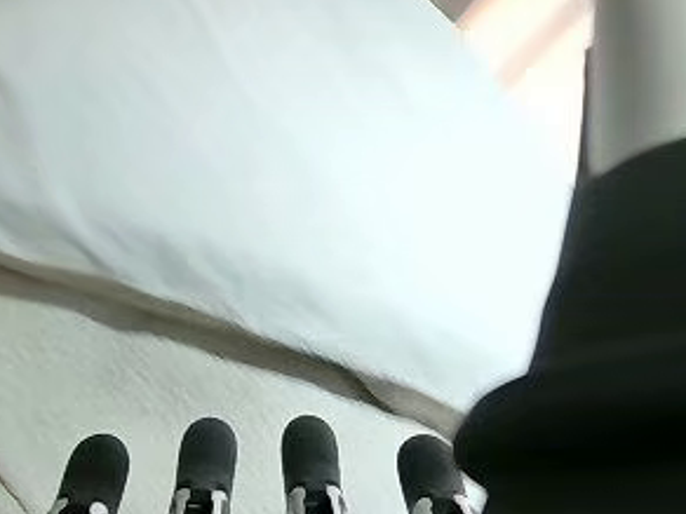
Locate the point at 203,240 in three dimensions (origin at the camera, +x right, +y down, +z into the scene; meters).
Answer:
(-0.096, -0.011, 0.484)

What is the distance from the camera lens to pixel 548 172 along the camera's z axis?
983 millimetres

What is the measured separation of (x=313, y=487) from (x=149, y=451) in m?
0.374

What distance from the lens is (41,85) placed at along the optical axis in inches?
19.75

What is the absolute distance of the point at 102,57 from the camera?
0.546 meters

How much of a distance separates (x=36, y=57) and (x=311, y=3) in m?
0.459

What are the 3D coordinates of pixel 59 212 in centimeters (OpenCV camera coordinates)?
(-19.0, -3.0, 46.1)

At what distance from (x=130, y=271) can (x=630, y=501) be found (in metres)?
0.447

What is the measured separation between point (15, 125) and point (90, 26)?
0.131 metres

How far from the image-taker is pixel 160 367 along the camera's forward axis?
18.95 inches

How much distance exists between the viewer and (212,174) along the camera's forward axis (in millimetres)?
520

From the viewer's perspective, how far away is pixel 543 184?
956 millimetres

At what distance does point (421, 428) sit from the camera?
1.721ft

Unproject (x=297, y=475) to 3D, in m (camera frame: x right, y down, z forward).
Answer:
(-0.007, 0.037, 0.117)

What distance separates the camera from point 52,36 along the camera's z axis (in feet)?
1.766

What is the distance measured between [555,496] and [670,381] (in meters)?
0.012

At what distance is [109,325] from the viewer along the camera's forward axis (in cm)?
48.4

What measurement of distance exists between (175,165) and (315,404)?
0.201 meters
